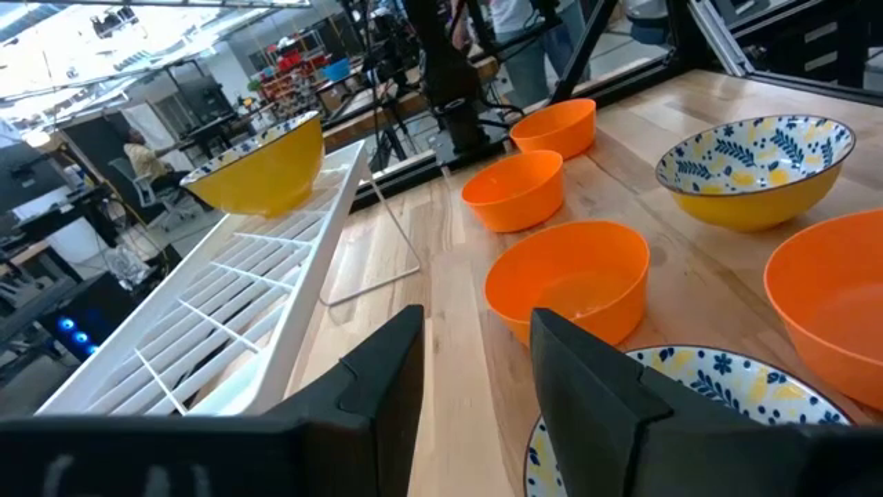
Query: how far left-right is the glossy round floral bowl @ 255,180 relative to the hand
Measure in cm.
Result: left: 14.3
Query: How far does the arm still need to advance before the fingertips are even with the patterned bowl @ 740,381, in cm?
Result: 7.4
Query: From the wrist camera, does the orange bowl @ 822,276 show up left or right of the gripper?
Result: right
Query: The gripper needs to line up with the patterned bowl @ 740,381; what side-to-side move does that take, in cm?
Result: right: 12.5
